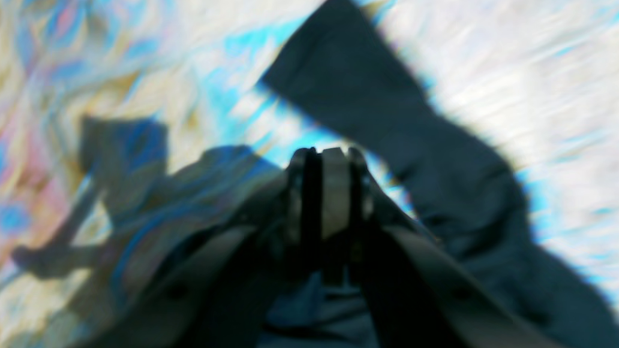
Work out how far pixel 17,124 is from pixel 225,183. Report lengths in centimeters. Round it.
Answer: I get 12 cm.
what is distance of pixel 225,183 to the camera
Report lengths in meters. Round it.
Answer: That's 0.23 m.
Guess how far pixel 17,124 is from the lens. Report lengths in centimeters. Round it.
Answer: That's 20 cm.
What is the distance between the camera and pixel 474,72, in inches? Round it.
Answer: Close to 11 in.
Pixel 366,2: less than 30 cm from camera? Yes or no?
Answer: yes
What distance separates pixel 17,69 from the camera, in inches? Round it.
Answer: Roughly 8 in from the viewpoint.
